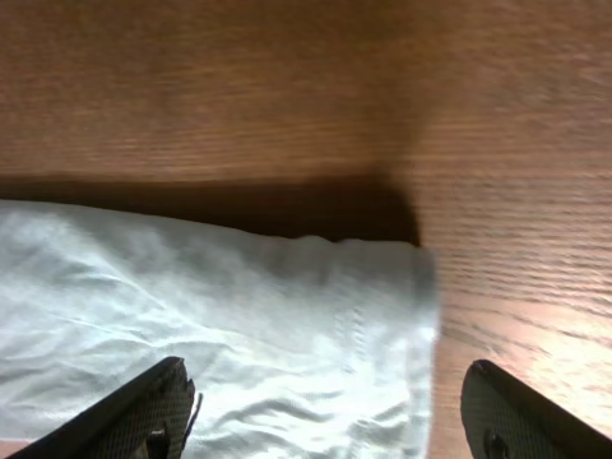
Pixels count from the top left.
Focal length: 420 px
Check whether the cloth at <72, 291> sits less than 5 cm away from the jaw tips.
no

